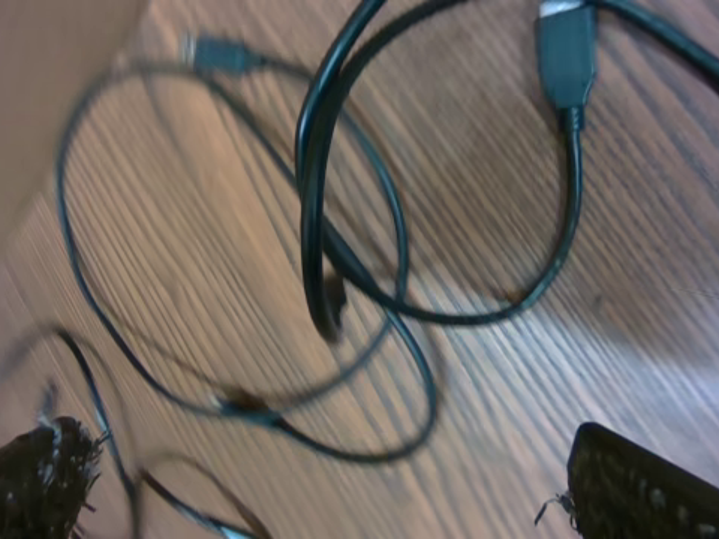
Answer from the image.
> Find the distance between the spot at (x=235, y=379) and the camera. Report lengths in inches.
About 10.3 inches from the camera.
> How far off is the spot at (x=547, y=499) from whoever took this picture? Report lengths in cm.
The camera is 19.3 centimetres from the spot at (x=547, y=499).
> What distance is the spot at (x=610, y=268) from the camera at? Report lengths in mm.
166 millimetres, roughly.
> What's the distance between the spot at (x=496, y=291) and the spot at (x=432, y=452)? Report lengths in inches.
approx 3.1 inches
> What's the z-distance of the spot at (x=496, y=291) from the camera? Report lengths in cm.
The spot at (x=496, y=291) sits about 18.5 centimetres away.
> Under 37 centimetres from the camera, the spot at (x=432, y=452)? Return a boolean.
true
